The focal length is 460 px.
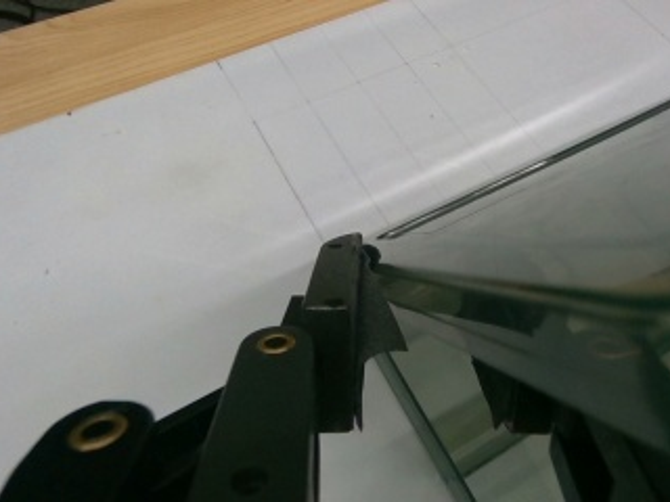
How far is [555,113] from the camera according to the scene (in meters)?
0.23

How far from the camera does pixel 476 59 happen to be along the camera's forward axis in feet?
0.83

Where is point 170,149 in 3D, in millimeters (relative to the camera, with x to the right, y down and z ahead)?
(-81, -50, 232)

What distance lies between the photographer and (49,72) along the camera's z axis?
0.906 feet

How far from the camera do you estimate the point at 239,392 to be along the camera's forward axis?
0.206 feet

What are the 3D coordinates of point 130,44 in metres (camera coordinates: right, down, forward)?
(-0.123, -0.125, 0.285)

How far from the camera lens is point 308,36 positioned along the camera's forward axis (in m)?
0.26

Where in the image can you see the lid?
(637, 210)

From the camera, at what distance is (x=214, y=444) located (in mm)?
54

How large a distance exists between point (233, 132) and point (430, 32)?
0.426 ft

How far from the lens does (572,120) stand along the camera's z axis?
0.759 ft

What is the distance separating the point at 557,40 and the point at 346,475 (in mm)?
259

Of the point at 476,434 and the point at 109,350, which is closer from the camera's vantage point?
the point at 476,434

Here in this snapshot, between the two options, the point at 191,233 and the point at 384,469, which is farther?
the point at 191,233

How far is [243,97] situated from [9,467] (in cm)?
18.8

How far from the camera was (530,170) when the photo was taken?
0.715ft

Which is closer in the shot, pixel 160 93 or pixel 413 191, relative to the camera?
pixel 413 191

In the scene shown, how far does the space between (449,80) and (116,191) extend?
0.589ft
